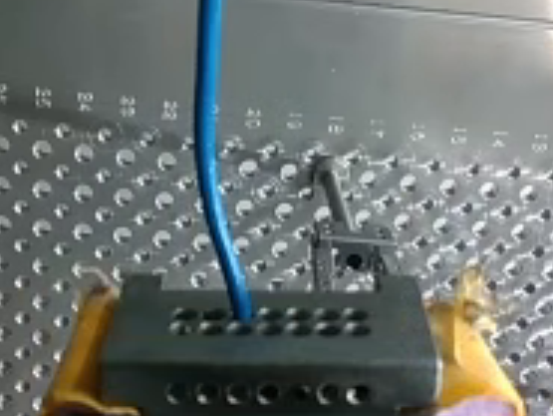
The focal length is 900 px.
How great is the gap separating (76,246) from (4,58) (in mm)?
102

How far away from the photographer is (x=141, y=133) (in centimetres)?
46.3

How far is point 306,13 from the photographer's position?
446 mm

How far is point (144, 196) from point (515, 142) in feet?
0.633

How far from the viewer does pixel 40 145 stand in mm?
464

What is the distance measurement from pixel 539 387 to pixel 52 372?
0.912ft

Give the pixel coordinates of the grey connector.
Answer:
(264,342)

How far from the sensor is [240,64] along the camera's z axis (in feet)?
1.487

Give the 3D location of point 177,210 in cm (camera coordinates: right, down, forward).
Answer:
(-5.2, 0.2, 47.6)

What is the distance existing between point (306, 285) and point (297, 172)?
0.211 feet

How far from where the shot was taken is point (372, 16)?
0.446 metres

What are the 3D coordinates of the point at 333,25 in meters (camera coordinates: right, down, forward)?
(0.028, -0.088, 0.447)

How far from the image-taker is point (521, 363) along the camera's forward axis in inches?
19.86

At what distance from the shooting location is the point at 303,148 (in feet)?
1.529

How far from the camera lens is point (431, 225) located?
47.9cm
